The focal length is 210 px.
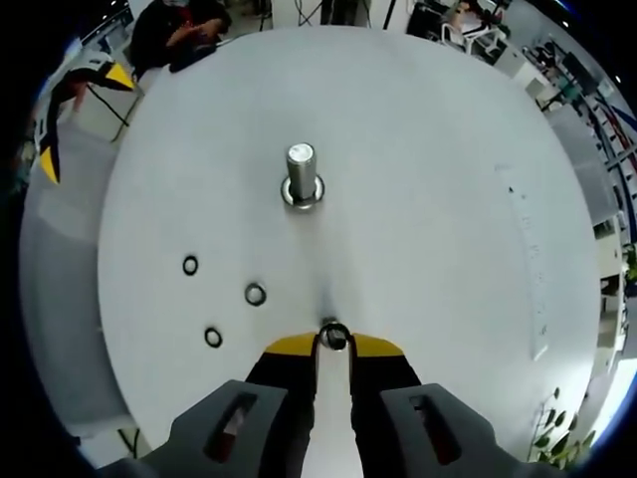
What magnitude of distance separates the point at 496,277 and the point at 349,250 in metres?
0.177

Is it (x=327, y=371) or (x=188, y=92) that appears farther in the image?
(x=188, y=92)

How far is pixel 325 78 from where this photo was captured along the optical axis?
0.230m

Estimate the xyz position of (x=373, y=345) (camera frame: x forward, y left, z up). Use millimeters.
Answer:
(94, -23, -50)

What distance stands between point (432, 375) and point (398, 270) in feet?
0.373

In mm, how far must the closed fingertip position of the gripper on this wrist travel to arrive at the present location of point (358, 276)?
64

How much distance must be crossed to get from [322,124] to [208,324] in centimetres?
23.1

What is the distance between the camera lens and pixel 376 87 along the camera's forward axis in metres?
0.231

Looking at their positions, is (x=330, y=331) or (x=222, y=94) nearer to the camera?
(x=330, y=331)

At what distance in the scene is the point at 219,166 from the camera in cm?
18.9

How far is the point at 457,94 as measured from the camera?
25.2 centimetres

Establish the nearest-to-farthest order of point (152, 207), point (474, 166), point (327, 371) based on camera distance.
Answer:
point (327, 371)
point (152, 207)
point (474, 166)

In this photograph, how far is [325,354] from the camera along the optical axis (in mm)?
158

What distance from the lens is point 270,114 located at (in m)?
0.208

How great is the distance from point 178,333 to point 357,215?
204 millimetres

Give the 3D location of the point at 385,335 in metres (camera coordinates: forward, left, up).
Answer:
(0.164, -0.051, -0.078)

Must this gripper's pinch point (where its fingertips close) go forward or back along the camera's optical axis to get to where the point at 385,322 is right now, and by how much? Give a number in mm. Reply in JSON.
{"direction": "forward", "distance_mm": 41}

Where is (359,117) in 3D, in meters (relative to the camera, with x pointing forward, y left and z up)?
(0.213, -0.039, 0.148)

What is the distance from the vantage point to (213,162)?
7.49 inches

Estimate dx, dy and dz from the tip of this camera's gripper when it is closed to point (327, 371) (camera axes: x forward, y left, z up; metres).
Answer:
(0.029, 0.003, -0.046)

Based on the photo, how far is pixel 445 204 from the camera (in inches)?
7.67

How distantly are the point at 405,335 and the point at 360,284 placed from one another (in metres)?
0.063

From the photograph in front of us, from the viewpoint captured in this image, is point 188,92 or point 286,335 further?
point 188,92

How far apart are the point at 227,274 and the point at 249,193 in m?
0.076

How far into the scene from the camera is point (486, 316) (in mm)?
171

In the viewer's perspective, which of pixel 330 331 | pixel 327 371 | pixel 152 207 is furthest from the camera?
pixel 152 207

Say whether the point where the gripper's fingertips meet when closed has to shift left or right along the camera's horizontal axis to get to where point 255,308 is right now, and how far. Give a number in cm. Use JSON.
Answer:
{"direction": "left", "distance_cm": 6.3}
